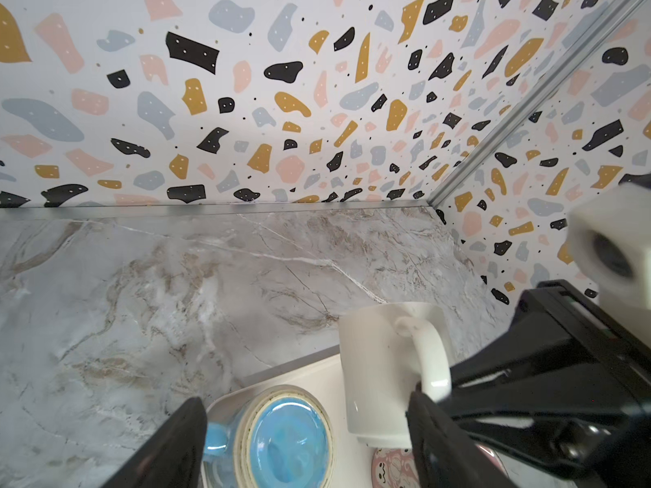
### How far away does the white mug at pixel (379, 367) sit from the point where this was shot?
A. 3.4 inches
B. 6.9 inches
B. 6.9 inches

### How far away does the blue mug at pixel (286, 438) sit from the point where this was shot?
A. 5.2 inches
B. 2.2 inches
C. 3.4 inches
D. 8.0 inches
D. 8.0 inches

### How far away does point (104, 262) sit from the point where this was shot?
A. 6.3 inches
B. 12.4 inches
B. 12.4 inches

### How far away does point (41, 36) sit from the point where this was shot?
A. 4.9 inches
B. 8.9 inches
B. 8.9 inches

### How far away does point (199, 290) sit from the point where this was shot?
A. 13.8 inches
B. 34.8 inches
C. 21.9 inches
A. 13.8 inches

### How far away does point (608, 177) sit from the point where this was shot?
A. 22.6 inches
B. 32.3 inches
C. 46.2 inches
A. 22.6 inches

